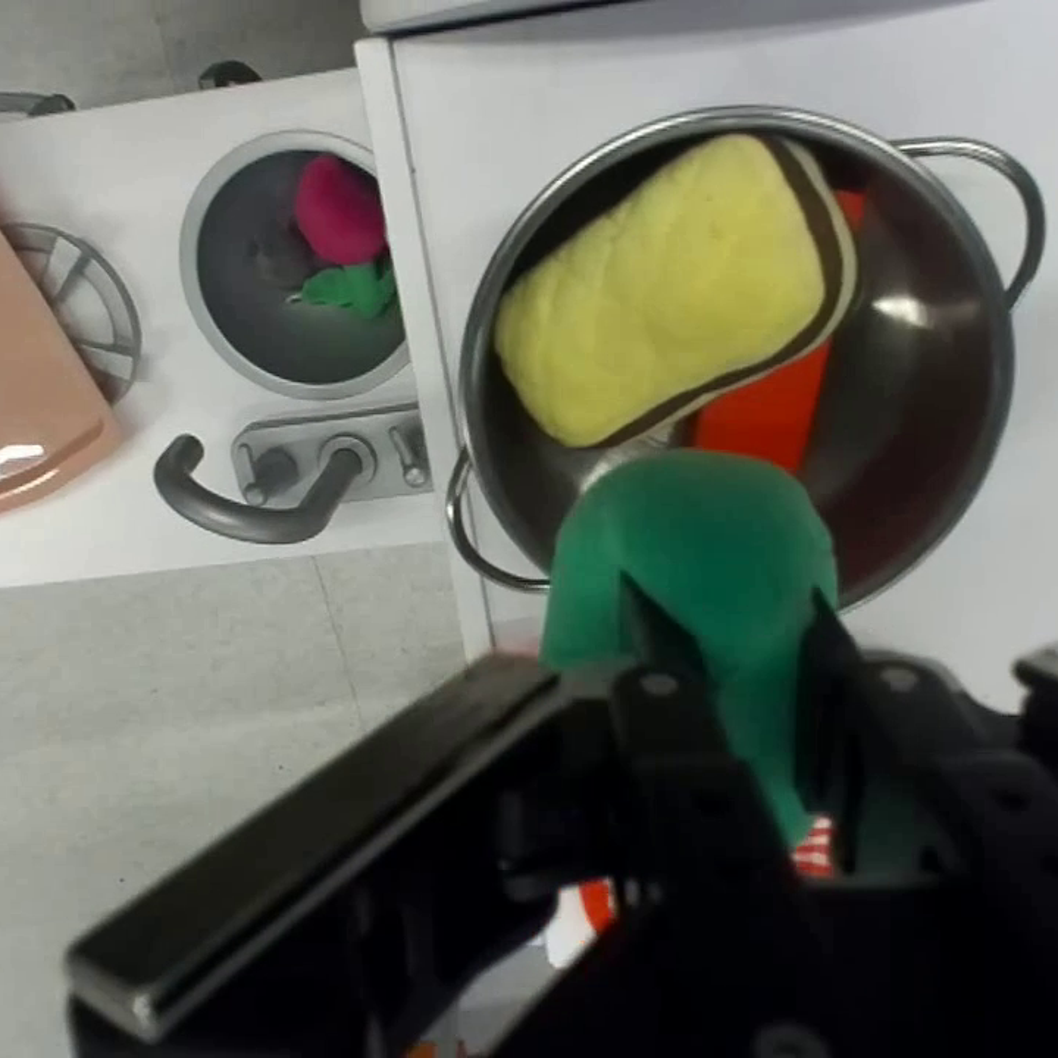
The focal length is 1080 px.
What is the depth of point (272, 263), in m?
0.689
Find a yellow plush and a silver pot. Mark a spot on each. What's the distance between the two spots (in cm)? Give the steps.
Yellow plush: pixel (697, 288), depth ≈ 22.6 cm
Silver pot: pixel (920, 376), depth ≈ 24.7 cm
Offset in the image plane ≈ 5.6 cm
Depth offset = 24.7 - 22.6 = 2.1 cm
Distance = √(offset in the image plane² + depth offset²) = √(5.6² + 2.1²) = 6.0 cm
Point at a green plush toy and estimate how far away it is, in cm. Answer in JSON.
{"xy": [697, 519], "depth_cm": 15.8}
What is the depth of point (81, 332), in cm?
67.9
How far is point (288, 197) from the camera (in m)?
0.666
